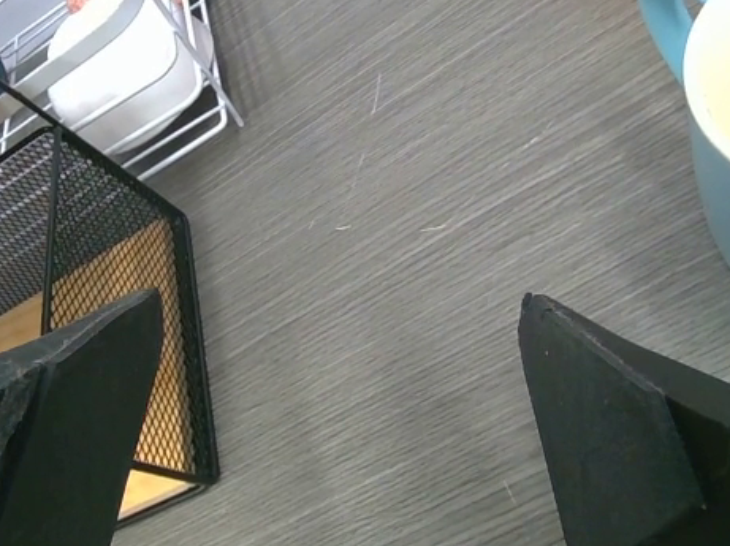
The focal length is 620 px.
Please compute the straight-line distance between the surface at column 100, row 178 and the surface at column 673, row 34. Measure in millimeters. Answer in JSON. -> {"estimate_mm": 271}
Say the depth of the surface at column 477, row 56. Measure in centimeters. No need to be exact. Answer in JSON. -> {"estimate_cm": 31}
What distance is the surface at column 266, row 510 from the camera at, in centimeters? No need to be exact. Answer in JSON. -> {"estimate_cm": 26}
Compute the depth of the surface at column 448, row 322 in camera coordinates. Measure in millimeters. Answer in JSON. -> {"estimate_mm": 259}
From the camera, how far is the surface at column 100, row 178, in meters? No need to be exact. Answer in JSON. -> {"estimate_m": 0.32}
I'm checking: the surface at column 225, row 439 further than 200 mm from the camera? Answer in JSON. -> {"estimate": true}
